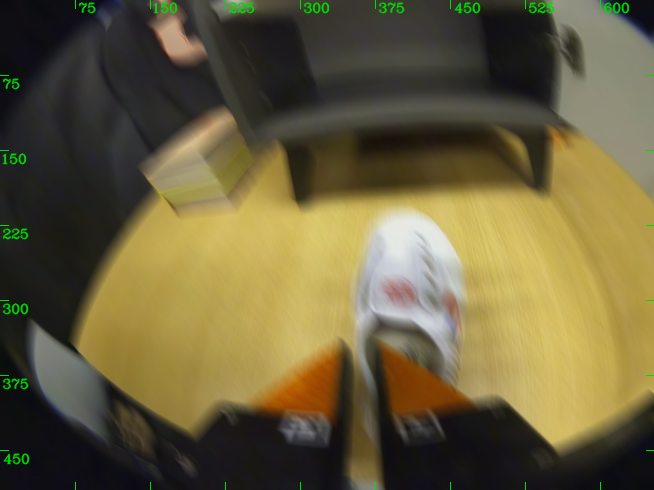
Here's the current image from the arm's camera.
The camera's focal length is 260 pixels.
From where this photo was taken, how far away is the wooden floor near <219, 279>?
The photo places the wooden floor near <219, 279> at a depth of 284 millimeters.
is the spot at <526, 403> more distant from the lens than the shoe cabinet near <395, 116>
Nope
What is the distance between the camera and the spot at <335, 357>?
From the lens, the spot at <335, 357> is about 127 millimeters away.
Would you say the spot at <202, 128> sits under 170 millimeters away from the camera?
Nope
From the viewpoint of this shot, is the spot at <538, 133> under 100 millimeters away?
Nope
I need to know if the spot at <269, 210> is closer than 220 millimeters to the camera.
Nope
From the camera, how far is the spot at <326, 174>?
The scene depth at the spot at <326, 174> is 374 millimeters.
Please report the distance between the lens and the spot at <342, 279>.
The distance between the camera and the spot at <342, 279> comes out to 238 millimeters.
